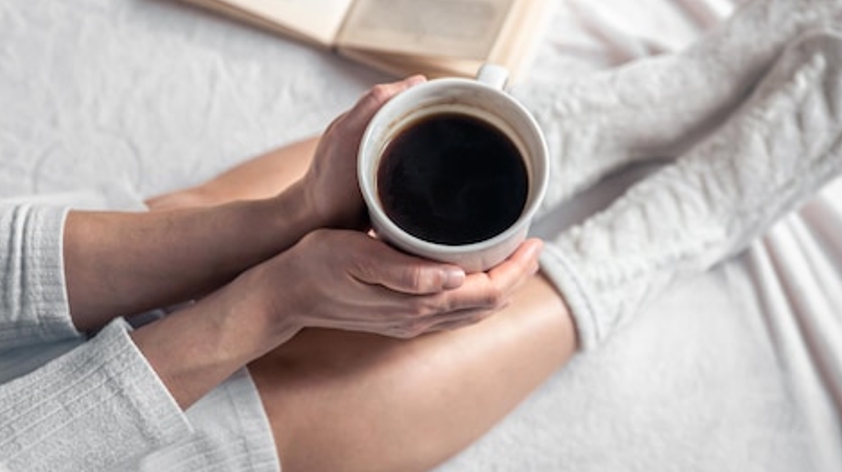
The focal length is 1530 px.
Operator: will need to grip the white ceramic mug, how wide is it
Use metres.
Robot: The physical width of the white ceramic mug comes out to 0.089 m.
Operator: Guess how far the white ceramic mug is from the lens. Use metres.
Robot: The white ceramic mug is at a depth of 0.754 m.
